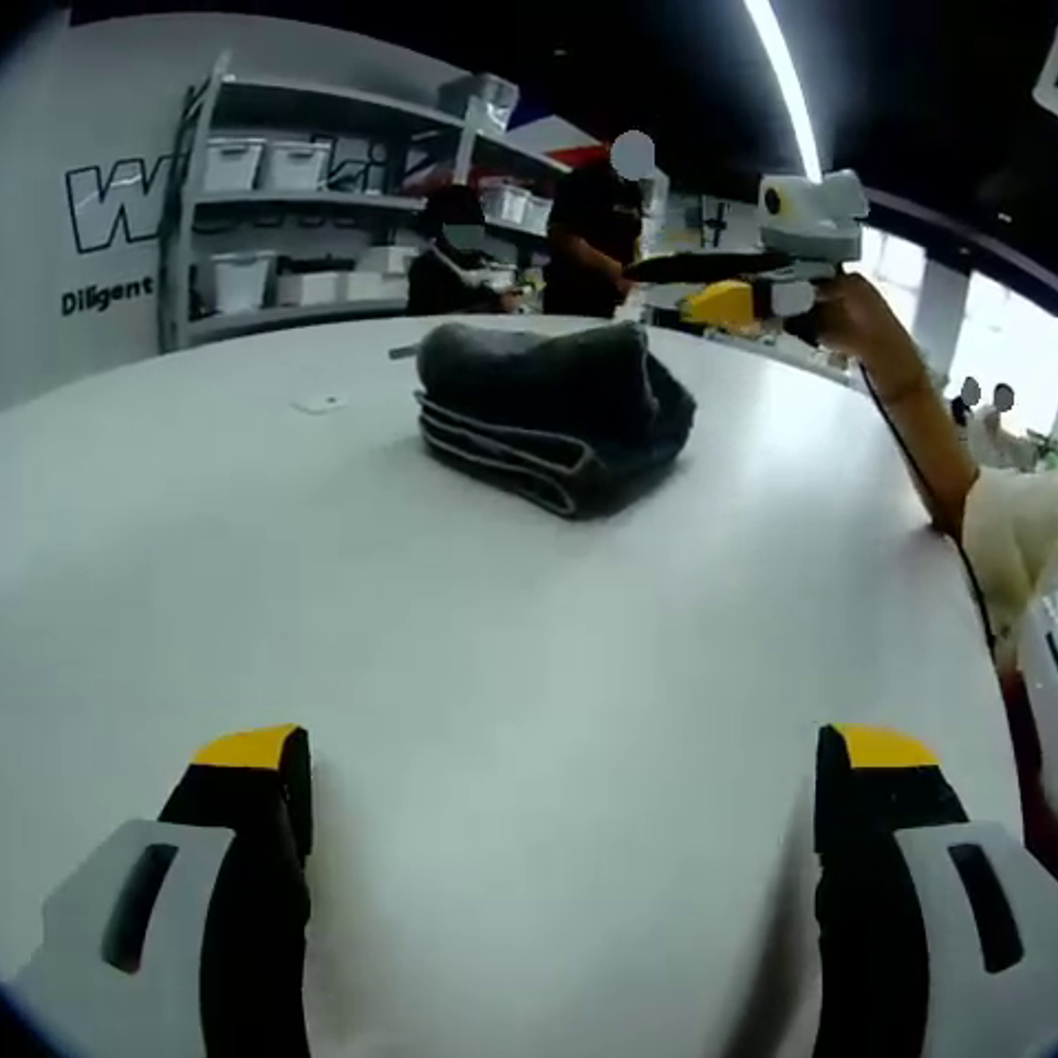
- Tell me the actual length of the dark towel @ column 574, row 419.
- 20.5cm
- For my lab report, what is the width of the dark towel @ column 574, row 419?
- 10.7cm
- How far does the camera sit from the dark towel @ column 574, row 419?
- 27.9cm
